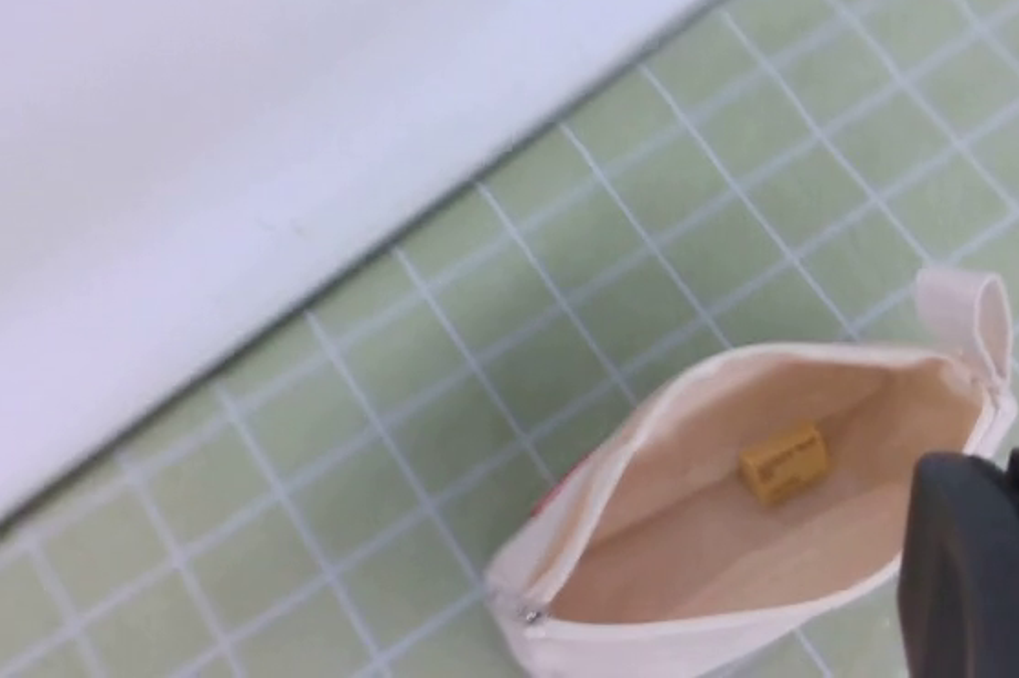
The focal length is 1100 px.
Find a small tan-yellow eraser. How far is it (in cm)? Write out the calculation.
Pixel: (785, 465)
Edge pixels: (744, 485), (828, 448)
Apparent size = sqrt((828 - 744)**2 + (485 - 448)**2) = 92 px
Physical size ~ 3.9 cm
Depth = focal length * physical size / apparent size = 1100 * 3.9 / 92 = 46.6 cm
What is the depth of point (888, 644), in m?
0.46
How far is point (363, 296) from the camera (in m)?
0.53
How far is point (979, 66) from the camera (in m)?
0.56
